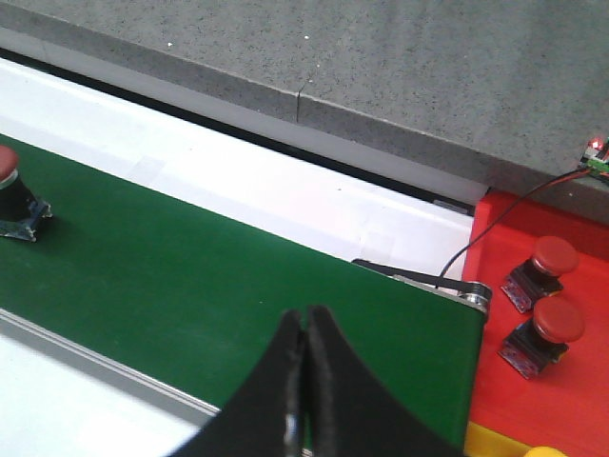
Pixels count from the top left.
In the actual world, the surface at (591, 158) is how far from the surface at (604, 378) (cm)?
About 19.7 centimetres.
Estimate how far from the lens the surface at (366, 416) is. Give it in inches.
The surface at (366, 416) sits about 2.7 inches away.
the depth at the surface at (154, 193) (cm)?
Somewhere near 42.3 centimetres.
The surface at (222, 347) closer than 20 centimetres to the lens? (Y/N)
N
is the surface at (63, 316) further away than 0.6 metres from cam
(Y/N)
N
